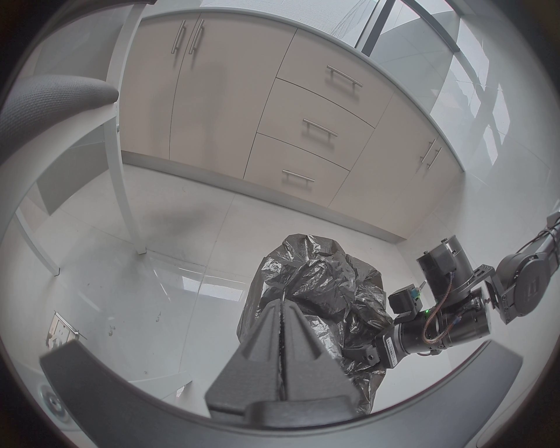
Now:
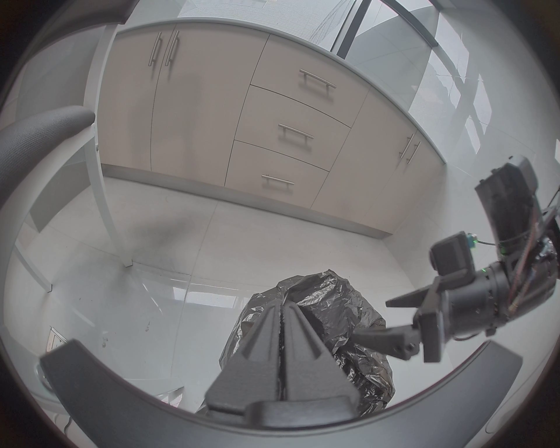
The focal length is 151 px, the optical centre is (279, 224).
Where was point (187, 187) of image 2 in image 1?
[205, 178]
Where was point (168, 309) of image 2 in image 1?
[181, 300]
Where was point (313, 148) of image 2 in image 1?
[336, 145]
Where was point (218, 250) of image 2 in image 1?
[235, 242]
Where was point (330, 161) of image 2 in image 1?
[351, 160]
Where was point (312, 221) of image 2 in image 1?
[328, 220]
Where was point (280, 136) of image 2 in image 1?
[303, 131]
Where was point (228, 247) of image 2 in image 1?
[245, 241]
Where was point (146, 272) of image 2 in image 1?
[159, 261]
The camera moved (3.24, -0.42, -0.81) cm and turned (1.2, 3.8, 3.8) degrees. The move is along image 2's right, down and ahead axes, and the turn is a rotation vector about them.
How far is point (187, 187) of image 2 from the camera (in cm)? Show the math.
In image 1: (205, 178)
Lens distortion: too large to triangulate
Estimated depth ≈ 69.4 cm
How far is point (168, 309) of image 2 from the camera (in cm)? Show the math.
In image 1: (181, 300)
Lens distortion: too large to triangulate
Estimated depth ≈ 31.4 cm
